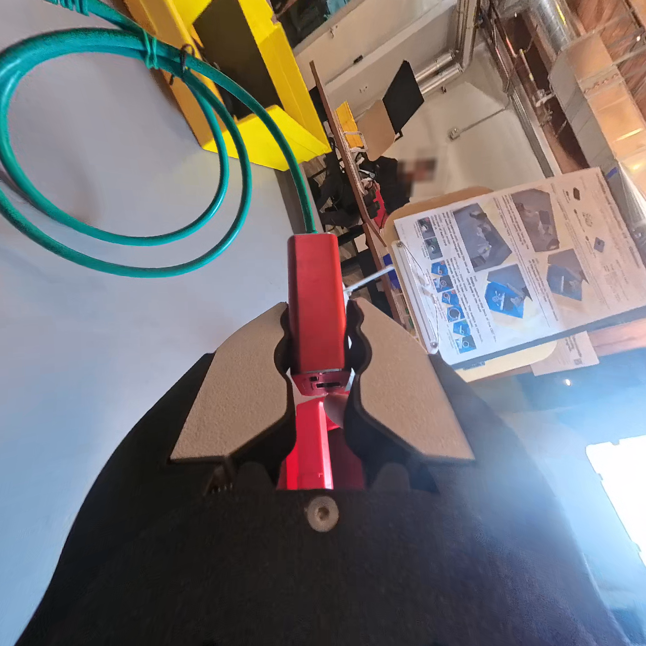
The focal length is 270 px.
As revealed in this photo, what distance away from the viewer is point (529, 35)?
10.424 feet

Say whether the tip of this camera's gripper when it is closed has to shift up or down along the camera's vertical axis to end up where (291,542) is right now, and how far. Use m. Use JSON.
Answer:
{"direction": "down", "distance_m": 0.046}

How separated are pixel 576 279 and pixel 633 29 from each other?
13.157 feet

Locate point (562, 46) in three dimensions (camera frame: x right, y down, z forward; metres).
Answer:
(2.197, -2.533, 2.483)

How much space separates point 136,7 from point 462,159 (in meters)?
5.10

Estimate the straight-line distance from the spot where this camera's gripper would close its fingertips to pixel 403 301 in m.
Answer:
1.86

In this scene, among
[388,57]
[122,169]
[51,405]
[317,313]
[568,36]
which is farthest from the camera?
[388,57]

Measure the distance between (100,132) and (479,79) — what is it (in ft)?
19.31

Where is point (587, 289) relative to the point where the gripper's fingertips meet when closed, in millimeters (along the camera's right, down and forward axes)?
(483, -53, 351)

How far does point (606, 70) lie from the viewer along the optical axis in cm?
229.4

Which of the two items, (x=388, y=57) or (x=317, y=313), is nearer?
(x=317, y=313)

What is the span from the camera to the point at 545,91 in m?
2.96

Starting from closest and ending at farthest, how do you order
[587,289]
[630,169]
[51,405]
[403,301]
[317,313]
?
[317,313]
[51,405]
[587,289]
[403,301]
[630,169]

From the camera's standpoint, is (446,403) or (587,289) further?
(587,289)

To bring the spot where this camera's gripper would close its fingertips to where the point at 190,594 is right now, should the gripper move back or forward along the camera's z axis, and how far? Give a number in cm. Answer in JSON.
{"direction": "back", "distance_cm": 10.4}

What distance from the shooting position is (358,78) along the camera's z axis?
4293mm

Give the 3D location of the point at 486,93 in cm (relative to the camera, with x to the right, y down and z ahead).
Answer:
(247.1, -346.8, 409.9)

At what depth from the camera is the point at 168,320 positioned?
0.662ft

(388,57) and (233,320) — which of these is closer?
(233,320)

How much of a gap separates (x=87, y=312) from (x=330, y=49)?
6215 millimetres

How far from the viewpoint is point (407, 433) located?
68 mm

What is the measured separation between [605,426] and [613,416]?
34 millimetres

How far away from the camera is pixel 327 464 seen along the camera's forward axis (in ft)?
0.78

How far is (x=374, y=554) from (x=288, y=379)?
49 mm

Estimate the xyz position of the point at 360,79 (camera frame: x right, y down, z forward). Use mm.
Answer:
(601, -3870, 4303)

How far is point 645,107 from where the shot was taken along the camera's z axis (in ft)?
8.99

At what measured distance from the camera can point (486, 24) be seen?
3822 millimetres
